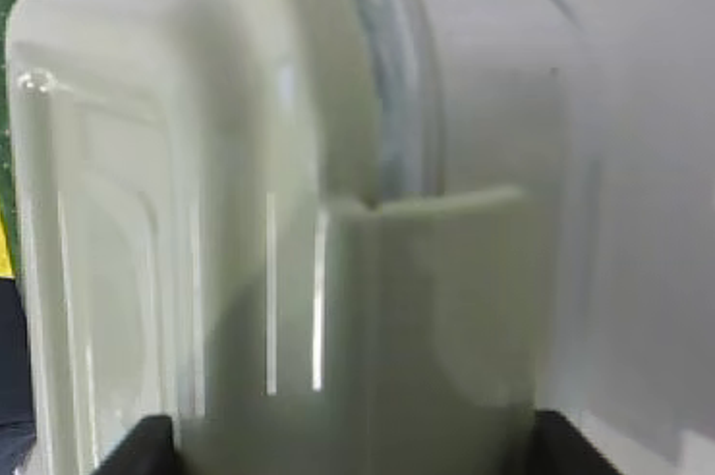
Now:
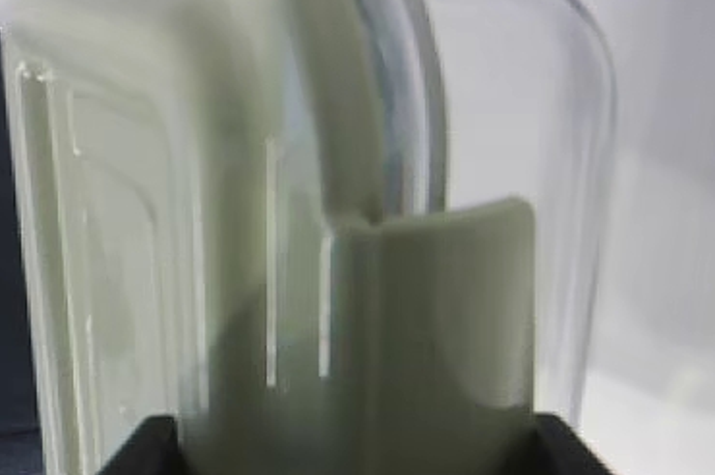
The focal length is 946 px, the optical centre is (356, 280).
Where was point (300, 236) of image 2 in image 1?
moved
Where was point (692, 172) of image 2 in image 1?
hidden
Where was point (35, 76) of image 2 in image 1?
moved
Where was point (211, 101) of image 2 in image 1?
moved
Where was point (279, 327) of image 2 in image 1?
moved
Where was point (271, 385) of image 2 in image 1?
moved
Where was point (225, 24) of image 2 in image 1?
moved
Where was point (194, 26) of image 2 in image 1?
moved
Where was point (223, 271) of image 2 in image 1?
moved
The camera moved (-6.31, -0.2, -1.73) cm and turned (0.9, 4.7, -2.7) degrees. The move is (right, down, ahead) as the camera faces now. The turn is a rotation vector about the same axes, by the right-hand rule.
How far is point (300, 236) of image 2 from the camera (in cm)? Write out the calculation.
In image 1: it moved, so can't triangulate
Depth by eye ≈ 8.5 cm
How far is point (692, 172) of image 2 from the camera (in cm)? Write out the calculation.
In image 1: hidden, so can't triangulate
Depth by eye ≈ 18.3 cm
